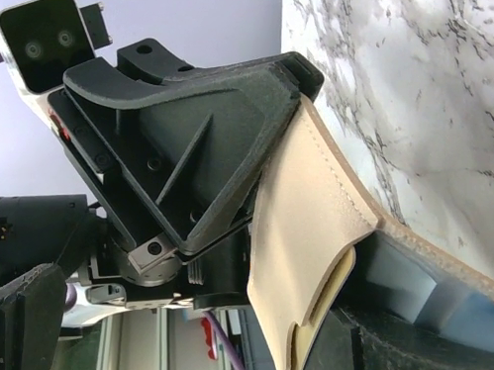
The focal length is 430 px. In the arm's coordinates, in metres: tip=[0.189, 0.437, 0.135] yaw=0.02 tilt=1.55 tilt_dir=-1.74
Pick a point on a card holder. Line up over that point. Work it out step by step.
Card holder: pixel (331, 243)
Going straight down, the gripper lands at: (266, 264)
Offset right in the image ≈ -0.031 m (as if seen from straight overhead; perspective puts the point's pixel right of the landing spot)
Offset up in the image ≈ 0.025 m
Image right, in the arm's axes = (cos(yaw), sin(yaw)) = (cos(0.02), sin(0.02)) = (1.000, 0.020)
Image up, in the arm's axes = (-sin(yaw), cos(yaw)) = (-0.020, 1.000)
Move = offset right × image right + offset up × image up = -0.031 × (1.000, 0.020) + 0.025 × (-0.020, 1.000) = (-0.032, 0.024) m
Goal = tip + move = (0.189, 0.437) + (-0.032, 0.024) = (0.157, 0.461) m
Length of the move = √((-0.032)² + 0.024²) = 0.040 m
Lined up before the move (within 0.02 m)? 0.040 ≥ 0.02, so no
